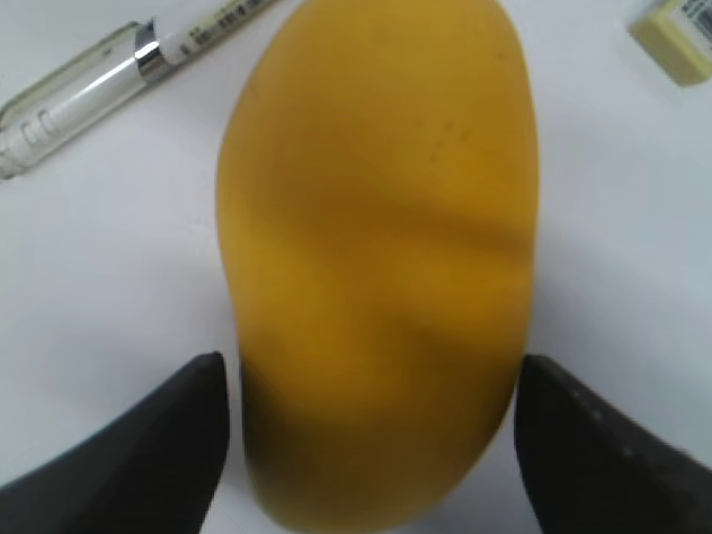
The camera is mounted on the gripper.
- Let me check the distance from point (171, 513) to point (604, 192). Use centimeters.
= 13
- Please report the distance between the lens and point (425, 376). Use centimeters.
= 10
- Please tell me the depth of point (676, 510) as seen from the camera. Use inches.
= 3
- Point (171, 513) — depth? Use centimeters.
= 9
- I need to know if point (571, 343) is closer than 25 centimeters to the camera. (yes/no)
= Yes
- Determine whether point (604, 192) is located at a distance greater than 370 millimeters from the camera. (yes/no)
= No
